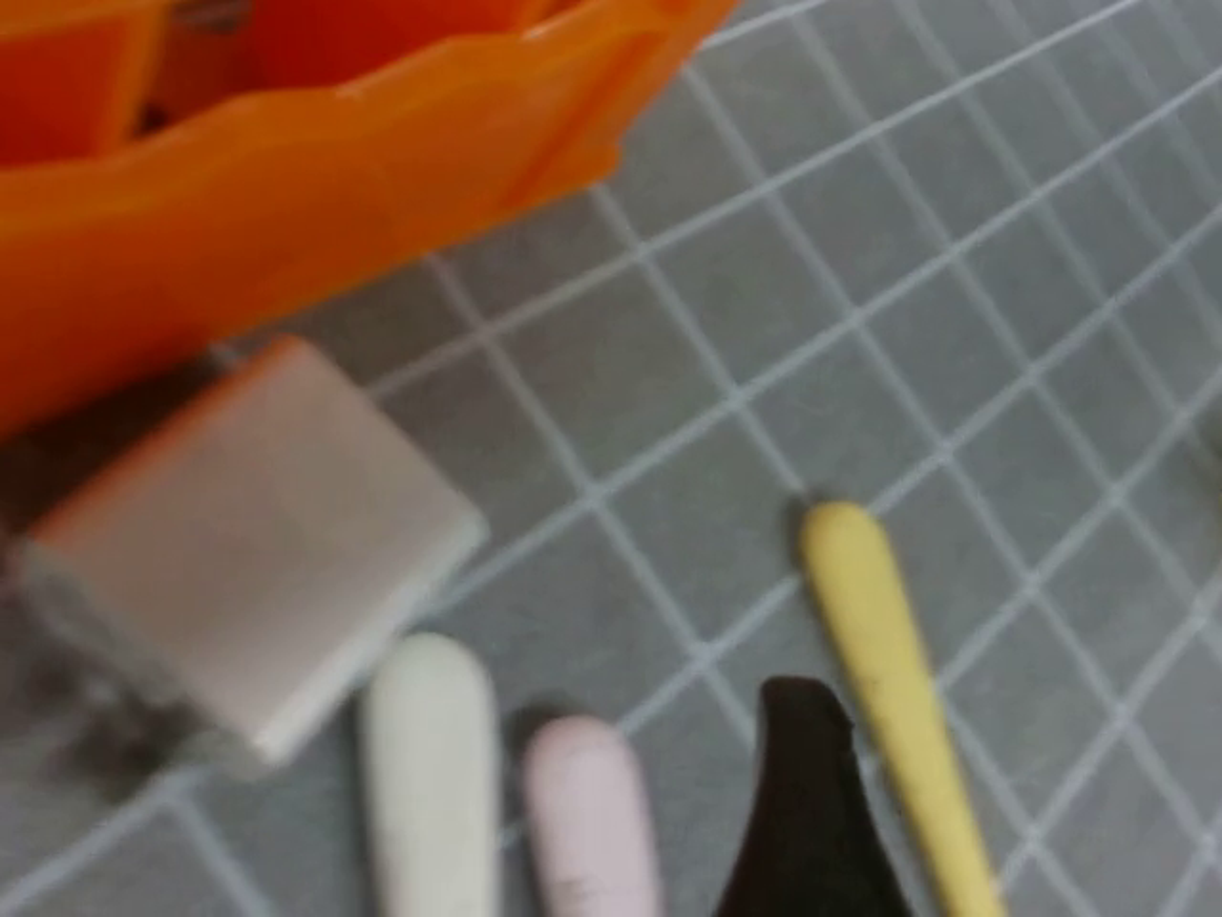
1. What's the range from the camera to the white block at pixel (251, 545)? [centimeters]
16.7 centimetres
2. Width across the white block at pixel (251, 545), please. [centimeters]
5.7 centimetres
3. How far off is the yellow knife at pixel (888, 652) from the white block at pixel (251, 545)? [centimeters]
16.7 centimetres
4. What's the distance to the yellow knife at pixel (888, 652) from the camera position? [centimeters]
27.8 centimetres
